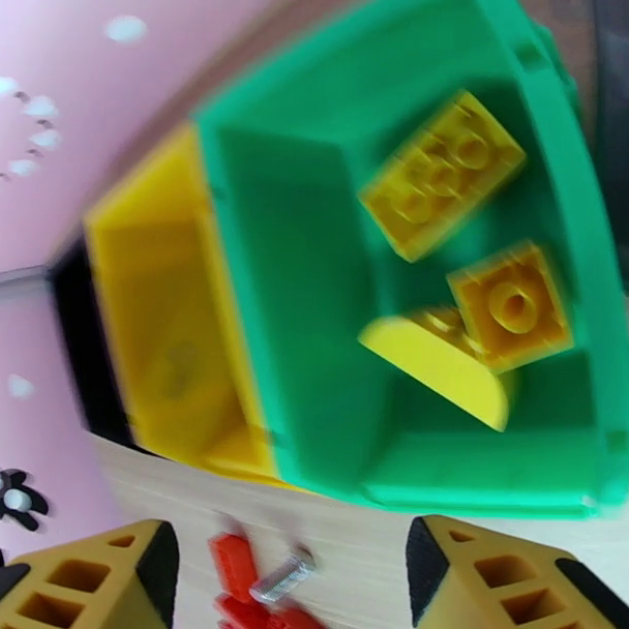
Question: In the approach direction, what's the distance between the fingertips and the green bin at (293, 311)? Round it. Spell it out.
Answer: Nine centimetres

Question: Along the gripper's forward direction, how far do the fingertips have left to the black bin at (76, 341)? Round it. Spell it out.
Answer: Twenty-three centimetres

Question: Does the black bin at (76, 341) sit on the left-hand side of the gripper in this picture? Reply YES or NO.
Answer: YES

